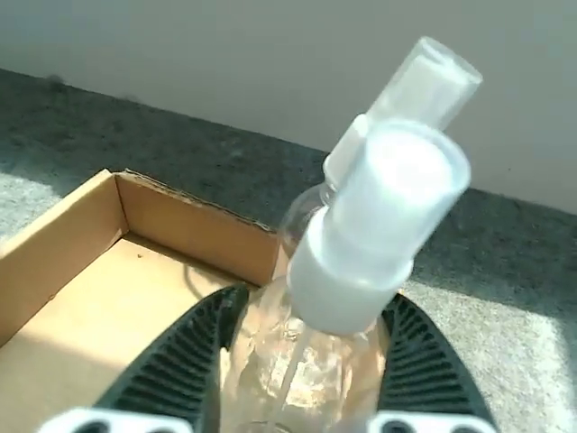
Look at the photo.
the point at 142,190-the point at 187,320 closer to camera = the point at 187,320
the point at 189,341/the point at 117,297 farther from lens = the point at 117,297
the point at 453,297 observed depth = 23.3 cm
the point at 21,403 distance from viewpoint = 15.9 cm
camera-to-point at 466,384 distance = 8.4 cm
